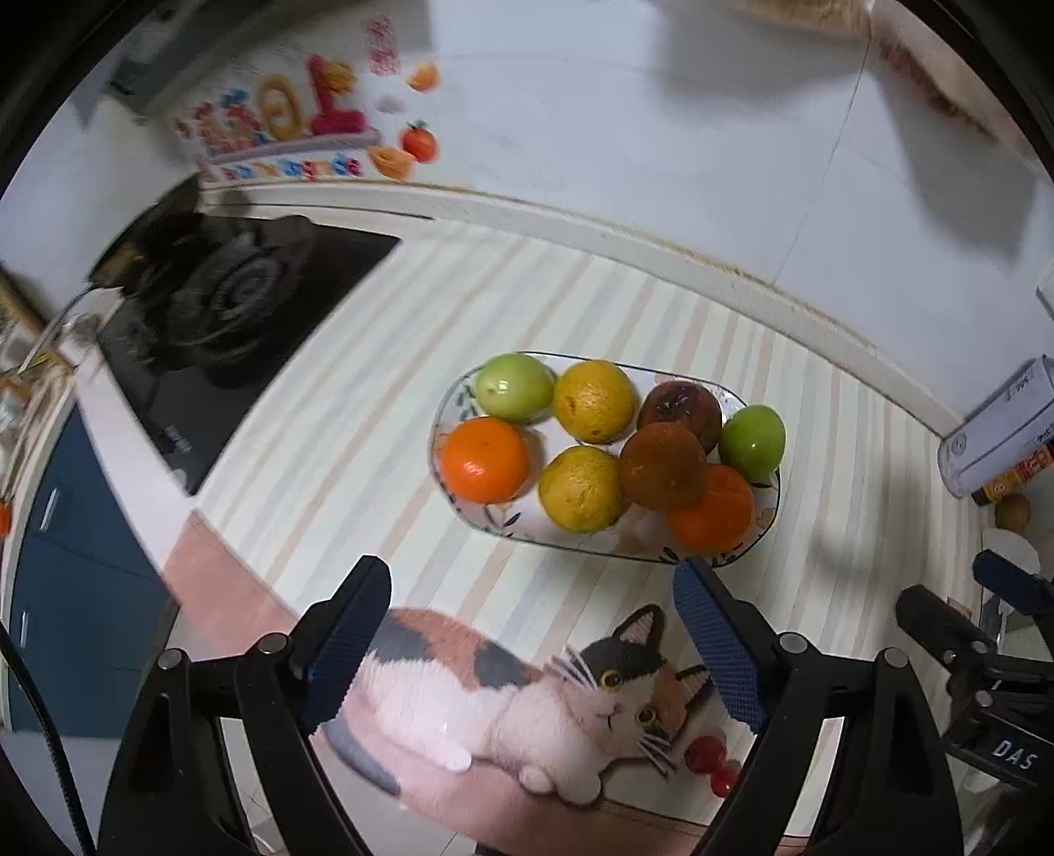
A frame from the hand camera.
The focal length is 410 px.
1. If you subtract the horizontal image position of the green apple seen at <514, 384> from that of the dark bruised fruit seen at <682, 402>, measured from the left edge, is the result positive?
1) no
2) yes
2) yes
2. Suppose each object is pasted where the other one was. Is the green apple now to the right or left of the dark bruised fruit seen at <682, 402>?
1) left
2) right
2) right
